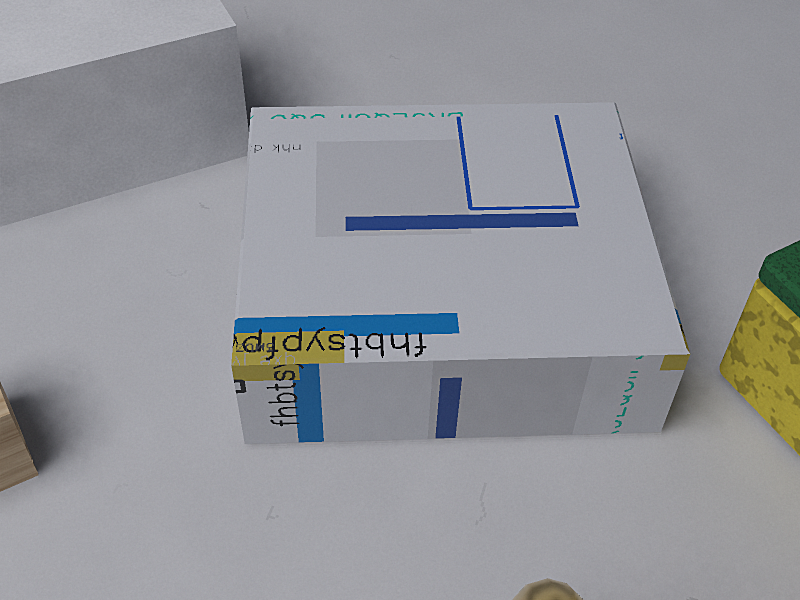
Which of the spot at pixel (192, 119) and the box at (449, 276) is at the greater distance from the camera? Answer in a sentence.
Seen from the camera, of the spot at pixel (192, 119) and the box at (449, 276) the further one is the spot at pixel (192, 119).
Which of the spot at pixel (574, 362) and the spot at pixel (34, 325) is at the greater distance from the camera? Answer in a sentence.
Seen from the camera, of the spot at pixel (574, 362) and the spot at pixel (34, 325) the further one is the spot at pixel (34, 325).
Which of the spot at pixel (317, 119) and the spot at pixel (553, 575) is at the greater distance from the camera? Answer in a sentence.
Seen from the camera, of the spot at pixel (317, 119) and the spot at pixel (553, 575) the further one is the spot at pixel (317, 119).
